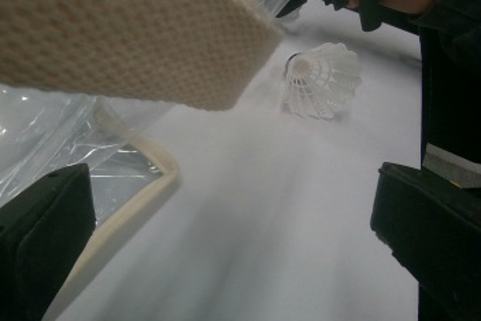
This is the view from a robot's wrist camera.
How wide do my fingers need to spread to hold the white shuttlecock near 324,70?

The white shuttlecock near 324,70: about 7.1 cm.

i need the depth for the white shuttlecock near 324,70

The depth is 27.0 cm.

